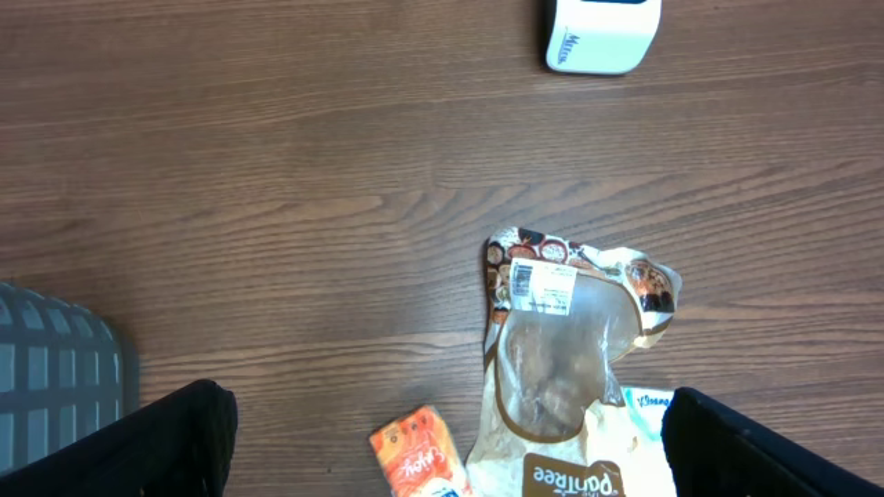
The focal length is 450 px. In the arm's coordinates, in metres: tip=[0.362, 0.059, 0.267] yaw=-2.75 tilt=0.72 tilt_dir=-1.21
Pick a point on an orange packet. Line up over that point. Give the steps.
Orange packet: pixel (412, 443)
Going straight down, the gripper lands at: (432, 380)
Error right in the picture ≈ -0.013 m
Error up in the picture ≈ -0.043 m
Picture right, in the arm's axes = (cos(yaw), sin(yaw)) = (cos(-2.75), sin(-2.75)) = (-0.924, -0.382)
Picture up, in the arm's axes = (-sin(yaw), cos(yaw)) = (0.382, -0.924)
Move = error right × picture right + error up × picture up = -0.013 × (-0.924, -0.382) + (-0.043) × (0.382, -0.924) = (-0.004, 0.045) m
New position = tip + move = (0.362, 0.059) + (-0.004, 0.045) = (0.358, 0.104) m
Distance to move = √((-0.004)² + 0.045²) = 0.045 m
Lined up already (within 0.02 m)? 0.045 ≥ 0.02, so no
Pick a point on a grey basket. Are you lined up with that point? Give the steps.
Grey basket: pixel (69, 363)
Going straight down, the gripper lands at: (432, 380)
Error right in the picture ≈ -0.214 m
Error up in the picture ≈ 0.009 m
Picture right, in the arm's axes = (cos(yaw), sin(yaw)) = (cos(-2.75), sin(-2.75)) = (-0.924, -0.382)
Picture up, in the arm's axes = (-sin(yaw), cos(yaw)) = (0.382, -0.924)
Move = error right × picture right + error up × picture up = -0.214 × (-0.924, -0.382) + 0.009 × (0.382, -0.924) = (0.201, 0.073) m
New position = tip + move = (0.362, 0.059) + (0.201, 0.073) = (0.563, 0.132) m
Distance to move = √(0.201² + 0.073²) = 0.214 m
Lined up (within 0.02 m)? 0.214 ≥ 0.02, so no
